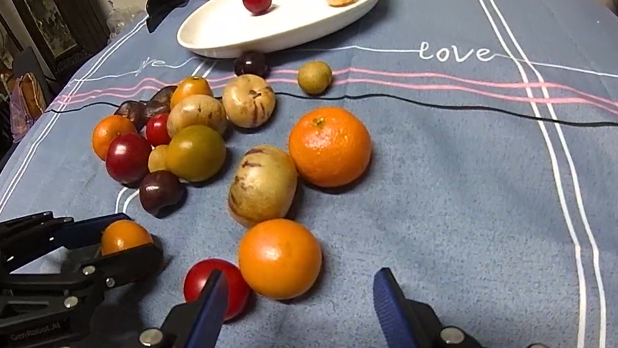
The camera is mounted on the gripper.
For my lab report, what is the width of the orange located at (279, 253) in centimeters?
=> 3.8 centimetres
How far does the camera sit from the dark fruit located at (162, 190) in centimeters?
=> 19.6 centimetres
Quick one: depth of the orange located at (279, 253) in centimeters?
=> 13.3 centimetres
